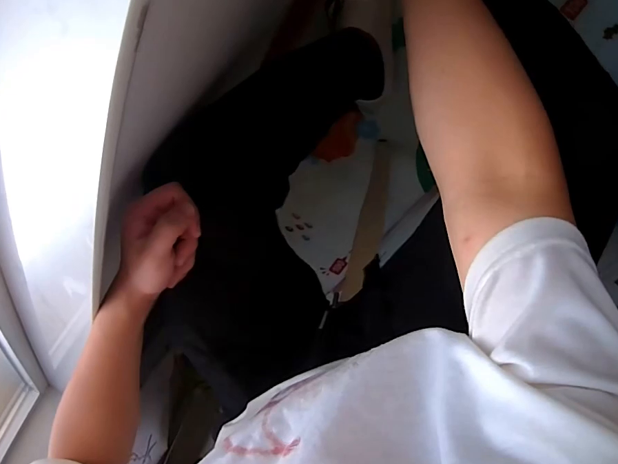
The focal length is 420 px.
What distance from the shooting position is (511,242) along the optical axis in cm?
20.3

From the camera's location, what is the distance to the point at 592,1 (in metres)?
0.52

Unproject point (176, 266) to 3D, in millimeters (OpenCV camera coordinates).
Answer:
(-114, 31, 351)

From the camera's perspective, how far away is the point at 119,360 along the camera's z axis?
339 millimetres

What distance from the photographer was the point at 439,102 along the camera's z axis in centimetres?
25.8

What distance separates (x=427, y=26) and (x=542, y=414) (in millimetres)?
247

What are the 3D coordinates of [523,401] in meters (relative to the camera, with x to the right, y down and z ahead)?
(0.095, 0.078, 0.160)

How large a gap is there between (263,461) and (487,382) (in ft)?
0.45

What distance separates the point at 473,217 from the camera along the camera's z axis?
0.24 metres

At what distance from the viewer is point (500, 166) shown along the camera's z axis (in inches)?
9.14

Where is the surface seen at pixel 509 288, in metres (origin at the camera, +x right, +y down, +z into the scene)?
(0.102, 0.031, 0.197)

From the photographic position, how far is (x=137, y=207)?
0.34 metres

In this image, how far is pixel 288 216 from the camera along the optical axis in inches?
42.22

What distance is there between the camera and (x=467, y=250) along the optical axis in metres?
0.23
